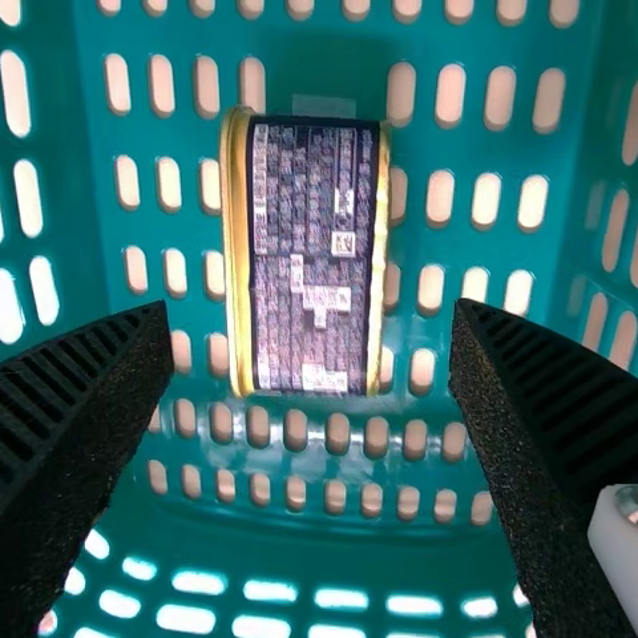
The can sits 16 centimetres from the camera.
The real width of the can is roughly 5 centimetres.
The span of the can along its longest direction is 9 centimetres.
